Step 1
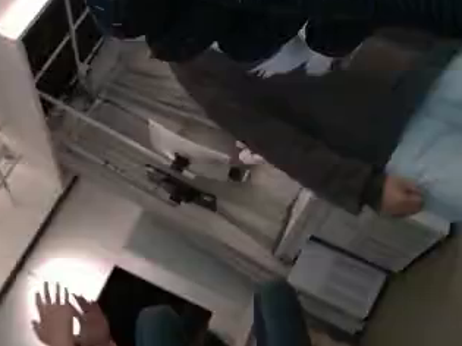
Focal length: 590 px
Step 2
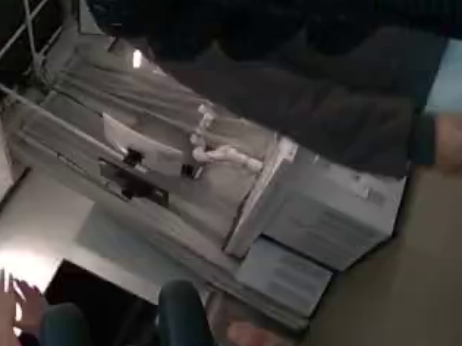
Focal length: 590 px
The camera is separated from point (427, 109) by 828 millimeters.
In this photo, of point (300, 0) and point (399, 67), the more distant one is point (399, 67).
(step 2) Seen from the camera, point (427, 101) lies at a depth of 831 millimeters.
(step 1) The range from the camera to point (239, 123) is 1114 millimeters.
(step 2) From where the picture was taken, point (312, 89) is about 830 millimeters away.
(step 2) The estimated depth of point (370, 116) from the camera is 802 millimeters.
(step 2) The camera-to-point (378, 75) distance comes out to 831 millimeters.
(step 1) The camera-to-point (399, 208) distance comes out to 1055 millimeters.
